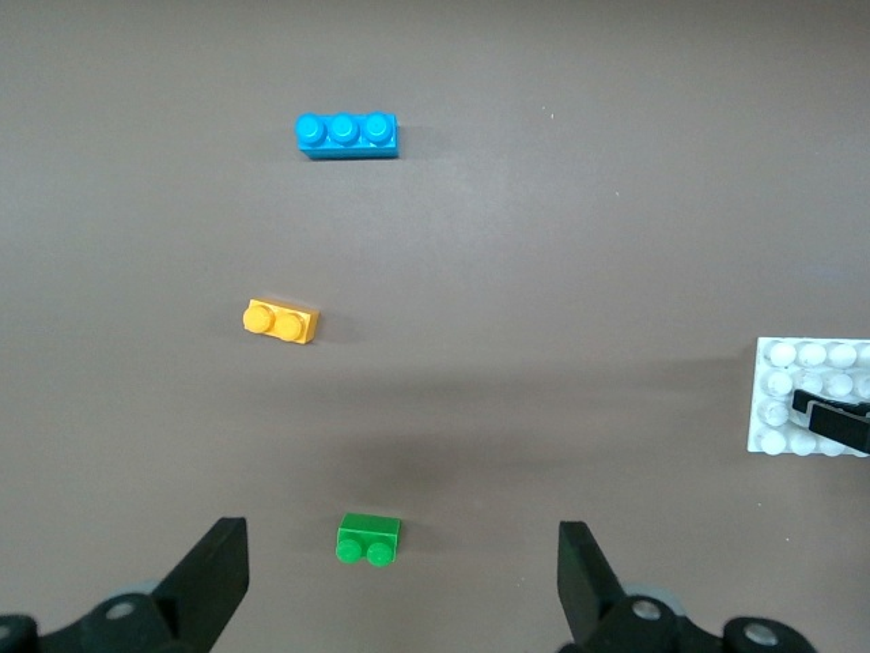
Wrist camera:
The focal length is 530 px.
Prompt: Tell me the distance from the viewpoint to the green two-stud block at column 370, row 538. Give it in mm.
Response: It's about 547 millimeters away.

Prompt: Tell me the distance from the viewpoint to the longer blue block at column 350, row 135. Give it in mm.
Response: It's about 490 millimeters away.

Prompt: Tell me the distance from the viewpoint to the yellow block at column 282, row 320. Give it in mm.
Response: It's about 514 millimeters away.

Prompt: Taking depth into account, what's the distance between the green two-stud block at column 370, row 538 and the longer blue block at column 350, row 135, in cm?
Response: It's about 40 centimeters.

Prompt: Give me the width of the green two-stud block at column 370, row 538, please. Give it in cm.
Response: It measures about 6 centimeters.

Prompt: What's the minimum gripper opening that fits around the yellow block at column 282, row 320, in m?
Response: The yellow block at column 282, row 320: about 0.04 meters.

